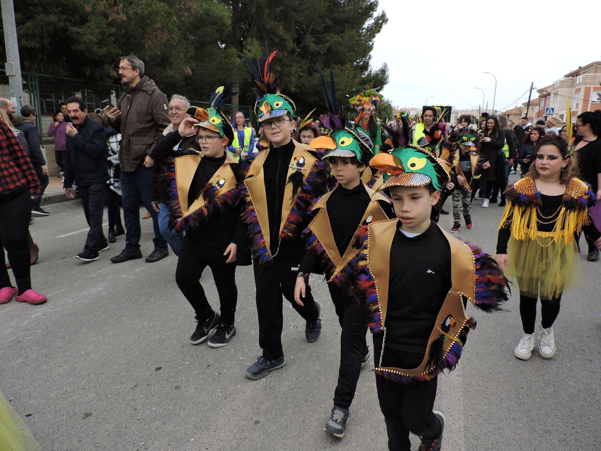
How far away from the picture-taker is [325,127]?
2.83 m

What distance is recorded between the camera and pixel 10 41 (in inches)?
355

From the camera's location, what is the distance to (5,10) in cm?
874

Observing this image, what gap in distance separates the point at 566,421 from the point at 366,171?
2.19m

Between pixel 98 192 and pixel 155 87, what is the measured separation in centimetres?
159

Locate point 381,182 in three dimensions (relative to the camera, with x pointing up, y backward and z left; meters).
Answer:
(0.30, -2.94, -0.57)

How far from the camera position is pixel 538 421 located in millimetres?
2637

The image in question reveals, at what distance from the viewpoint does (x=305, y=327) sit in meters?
3.84

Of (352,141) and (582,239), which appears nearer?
(352,141)

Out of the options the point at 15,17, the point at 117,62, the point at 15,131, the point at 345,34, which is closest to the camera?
the point at 15,131

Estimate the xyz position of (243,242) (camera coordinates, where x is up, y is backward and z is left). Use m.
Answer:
(-0.13, -3.13, 0.43)

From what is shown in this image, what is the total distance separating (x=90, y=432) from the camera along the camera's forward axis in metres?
2.53

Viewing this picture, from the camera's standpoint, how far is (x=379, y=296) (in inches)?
81.0

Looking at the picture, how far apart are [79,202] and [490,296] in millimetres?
9502

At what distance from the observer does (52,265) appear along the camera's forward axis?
5.50 m

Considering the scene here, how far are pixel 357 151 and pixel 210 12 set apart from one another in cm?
1517

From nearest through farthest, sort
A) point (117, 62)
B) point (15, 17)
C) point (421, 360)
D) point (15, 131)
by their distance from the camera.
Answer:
point (421, 360) → point (15, 131) → point (15, 17) → point (117, 62)

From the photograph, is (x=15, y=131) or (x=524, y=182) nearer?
(x=524, y=182)

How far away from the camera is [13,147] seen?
414 cm

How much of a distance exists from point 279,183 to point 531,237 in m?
2.06

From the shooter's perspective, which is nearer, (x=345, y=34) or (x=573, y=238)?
(x=573, y=238)

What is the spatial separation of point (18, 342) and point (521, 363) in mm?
4176

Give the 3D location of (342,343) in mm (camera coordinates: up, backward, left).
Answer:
(-736, -2605, -261)
